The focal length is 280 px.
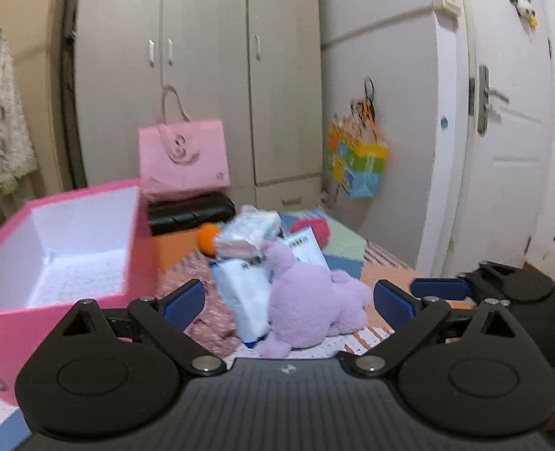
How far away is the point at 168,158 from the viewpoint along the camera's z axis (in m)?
0.909

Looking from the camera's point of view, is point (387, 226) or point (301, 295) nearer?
point (301, 295)

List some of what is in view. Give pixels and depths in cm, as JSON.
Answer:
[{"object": "purple plush", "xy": [309, 304], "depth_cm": 22.3}, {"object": "open pink box", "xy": [77, 248], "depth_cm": 36.6}]

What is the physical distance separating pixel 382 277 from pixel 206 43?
1034 millimetres

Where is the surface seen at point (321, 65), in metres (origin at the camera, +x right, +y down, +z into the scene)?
(0.207, -0.758, 1.159)

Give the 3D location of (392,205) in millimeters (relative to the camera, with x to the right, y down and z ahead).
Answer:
(397, -67, 907)

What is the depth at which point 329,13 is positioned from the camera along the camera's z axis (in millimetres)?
1000

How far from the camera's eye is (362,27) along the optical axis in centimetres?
82.7

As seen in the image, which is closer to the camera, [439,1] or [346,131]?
[439,1]

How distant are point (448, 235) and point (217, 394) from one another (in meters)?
0.975

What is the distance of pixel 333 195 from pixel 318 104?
1.429 ft

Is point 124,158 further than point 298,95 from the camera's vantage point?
No

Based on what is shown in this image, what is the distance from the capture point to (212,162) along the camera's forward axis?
37.51 inches

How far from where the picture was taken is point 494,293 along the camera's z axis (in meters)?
0.143

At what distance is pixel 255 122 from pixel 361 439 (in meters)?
1.168

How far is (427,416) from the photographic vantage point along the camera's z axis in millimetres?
39

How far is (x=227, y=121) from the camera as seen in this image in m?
1.052

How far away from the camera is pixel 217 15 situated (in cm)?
85.4
